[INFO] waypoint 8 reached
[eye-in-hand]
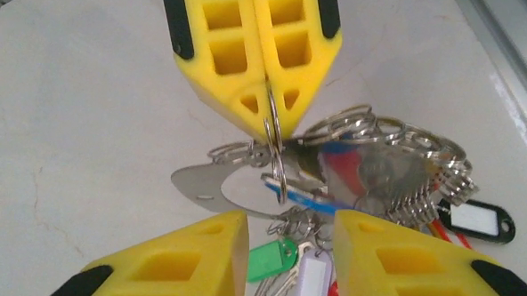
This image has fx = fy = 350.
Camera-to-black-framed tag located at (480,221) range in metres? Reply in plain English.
About 0.213 metres.
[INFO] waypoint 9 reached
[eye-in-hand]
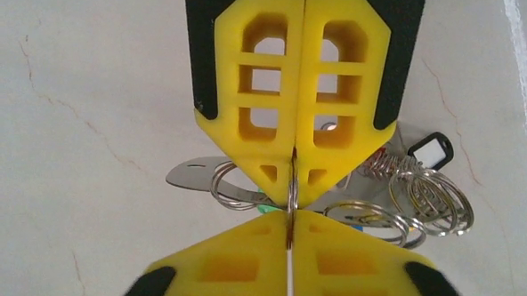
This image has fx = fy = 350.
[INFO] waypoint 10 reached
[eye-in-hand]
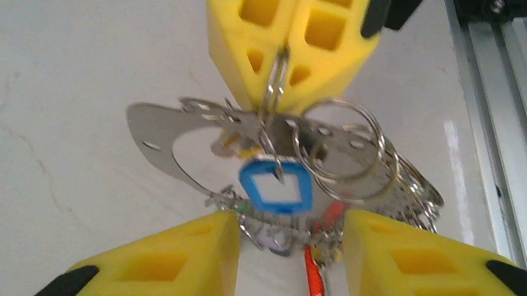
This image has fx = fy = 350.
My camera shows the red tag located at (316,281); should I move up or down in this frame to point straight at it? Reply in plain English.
Move the hand down.
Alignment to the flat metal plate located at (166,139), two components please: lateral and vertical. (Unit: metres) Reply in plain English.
0.042 metres left and 0.008 metres up, roughly.
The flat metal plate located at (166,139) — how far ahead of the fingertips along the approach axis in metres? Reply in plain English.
About 0.032 metres.
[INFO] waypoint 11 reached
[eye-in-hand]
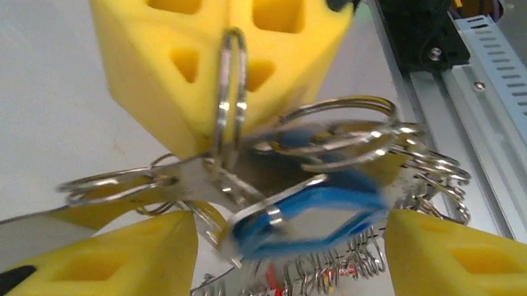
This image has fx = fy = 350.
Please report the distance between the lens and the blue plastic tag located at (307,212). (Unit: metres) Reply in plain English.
I'd say 0.068 metres.
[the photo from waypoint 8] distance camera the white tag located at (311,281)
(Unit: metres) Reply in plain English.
I'd estimate 0.237 metres.
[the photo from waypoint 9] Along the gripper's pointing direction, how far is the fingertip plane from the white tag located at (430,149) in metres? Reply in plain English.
Something like 0.136 metres.
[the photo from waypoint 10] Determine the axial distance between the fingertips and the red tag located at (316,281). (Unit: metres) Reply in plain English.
Estimated 0.094 metres.
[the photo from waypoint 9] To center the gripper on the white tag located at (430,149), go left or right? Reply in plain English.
Right, I think.
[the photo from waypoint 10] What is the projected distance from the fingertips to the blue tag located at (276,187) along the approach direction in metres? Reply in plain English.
About 0.025 metres along the axis.
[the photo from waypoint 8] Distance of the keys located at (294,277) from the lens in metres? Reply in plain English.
It's 0.244 metres away.
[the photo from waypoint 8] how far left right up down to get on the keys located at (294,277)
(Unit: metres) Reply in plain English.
That's 0.004 metres right and 0.147 metres down.
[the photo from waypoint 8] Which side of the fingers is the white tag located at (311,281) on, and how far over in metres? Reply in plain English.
About 0.016 metres right.
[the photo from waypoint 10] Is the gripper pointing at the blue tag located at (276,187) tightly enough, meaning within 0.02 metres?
Yes.
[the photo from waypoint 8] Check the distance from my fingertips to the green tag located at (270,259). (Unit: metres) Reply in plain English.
Estimated at 0.176 metres.
